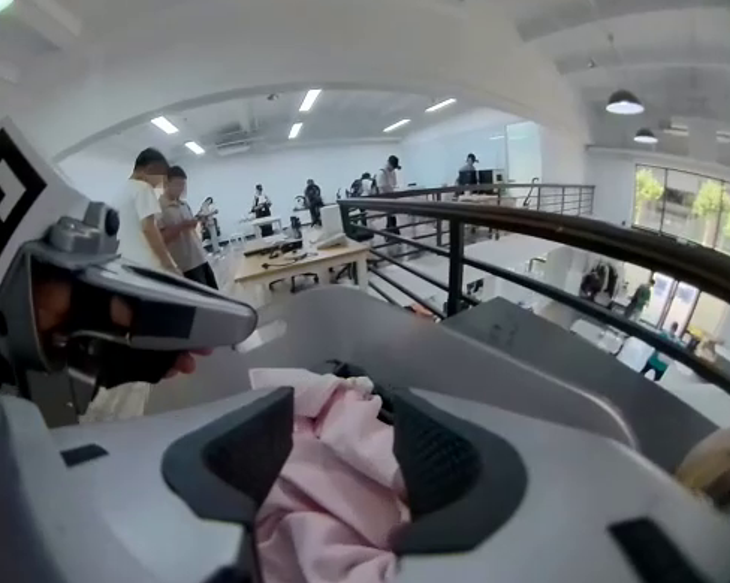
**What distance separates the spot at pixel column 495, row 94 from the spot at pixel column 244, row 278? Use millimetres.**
3821 millimetres.

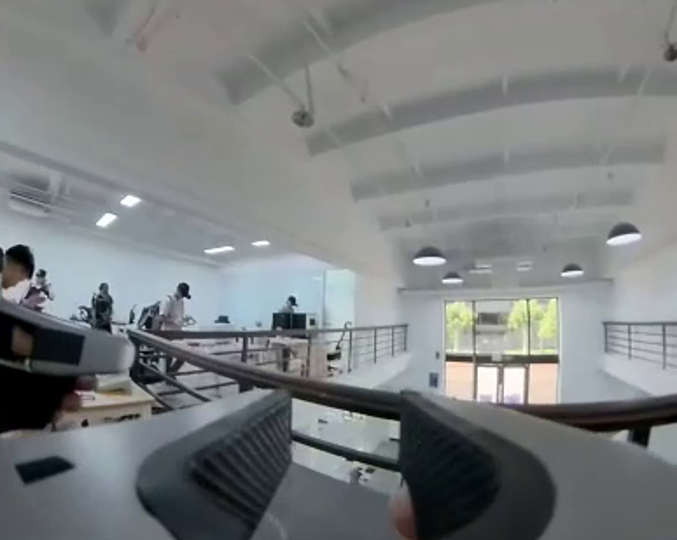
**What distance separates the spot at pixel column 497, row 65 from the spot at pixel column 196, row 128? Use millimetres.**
3183 millimetres.

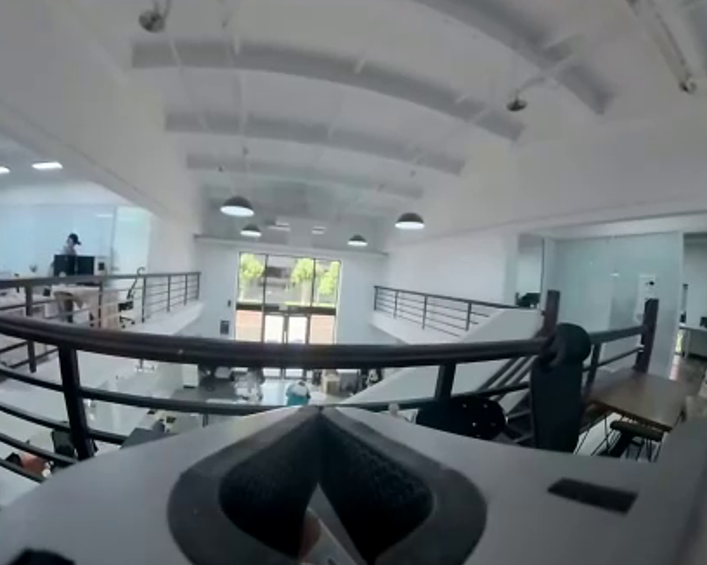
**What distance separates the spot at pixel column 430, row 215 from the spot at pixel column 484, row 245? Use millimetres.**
1799 millimetres.

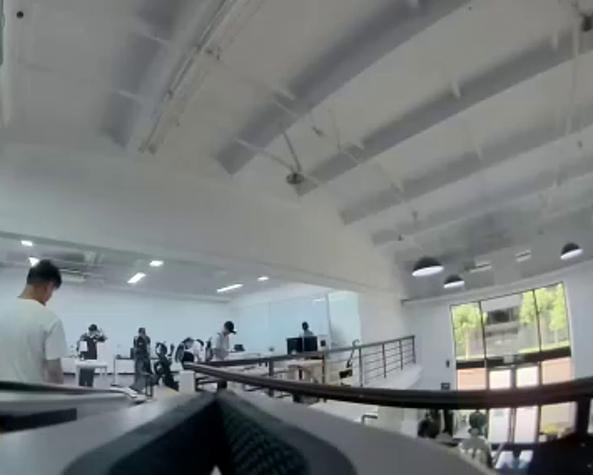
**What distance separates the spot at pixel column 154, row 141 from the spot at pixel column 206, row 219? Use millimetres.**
1095 millimetres.

